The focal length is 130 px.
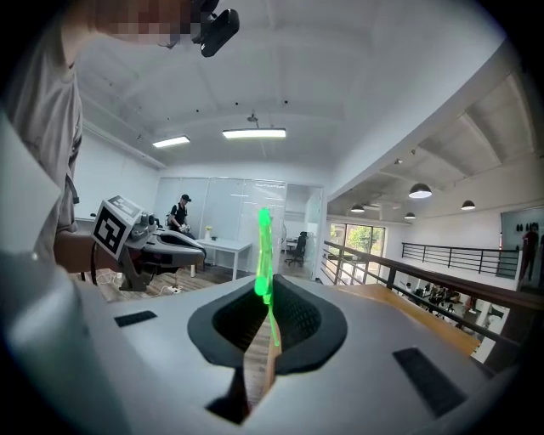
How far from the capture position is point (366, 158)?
1.455m

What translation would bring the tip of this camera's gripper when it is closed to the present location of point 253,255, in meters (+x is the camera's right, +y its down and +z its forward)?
(-0.477, 0.945, 2.878)

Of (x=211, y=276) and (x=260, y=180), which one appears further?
(x=260, y=180)

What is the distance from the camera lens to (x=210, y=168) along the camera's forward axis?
3396 mm

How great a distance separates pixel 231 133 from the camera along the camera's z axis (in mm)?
2077

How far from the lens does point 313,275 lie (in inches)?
109.97

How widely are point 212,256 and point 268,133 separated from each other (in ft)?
9.975

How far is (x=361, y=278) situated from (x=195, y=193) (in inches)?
325.21

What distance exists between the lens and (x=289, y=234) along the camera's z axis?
435.6 centimetres

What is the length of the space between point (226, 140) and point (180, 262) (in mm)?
4008

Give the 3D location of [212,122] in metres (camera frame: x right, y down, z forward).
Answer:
(-1.555, -2.306, 2.640)

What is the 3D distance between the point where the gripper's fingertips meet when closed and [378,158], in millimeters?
1802

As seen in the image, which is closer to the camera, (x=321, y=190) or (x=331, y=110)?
(x=331, y=110)

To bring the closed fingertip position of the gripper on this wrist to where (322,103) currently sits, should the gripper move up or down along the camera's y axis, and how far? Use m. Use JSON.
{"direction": "up", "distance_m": 2.255}

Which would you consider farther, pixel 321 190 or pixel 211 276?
pixel 321 190

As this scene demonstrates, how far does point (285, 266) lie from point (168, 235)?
3883mm

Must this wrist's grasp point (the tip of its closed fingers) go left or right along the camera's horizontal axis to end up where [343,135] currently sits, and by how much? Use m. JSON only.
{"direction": "right", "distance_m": 1.449}

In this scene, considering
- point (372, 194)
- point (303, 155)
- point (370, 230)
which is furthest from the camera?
point (370, 230)

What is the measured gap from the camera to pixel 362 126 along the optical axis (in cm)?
147.5

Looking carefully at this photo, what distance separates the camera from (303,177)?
10.183 ft

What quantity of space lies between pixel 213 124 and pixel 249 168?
1509mm

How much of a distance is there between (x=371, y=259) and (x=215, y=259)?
10.644 ft

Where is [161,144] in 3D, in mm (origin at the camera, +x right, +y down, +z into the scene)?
(-2773, -1719, 2335)

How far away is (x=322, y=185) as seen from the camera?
3027mm

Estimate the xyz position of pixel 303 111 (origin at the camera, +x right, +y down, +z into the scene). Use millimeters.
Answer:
(622, -2181, 2262)

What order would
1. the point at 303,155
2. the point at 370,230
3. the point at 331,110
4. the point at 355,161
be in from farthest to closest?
the point at 370,230
the point at 303,155
the point at 331,110
the point at 355,161

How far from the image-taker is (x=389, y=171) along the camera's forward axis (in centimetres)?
319.9
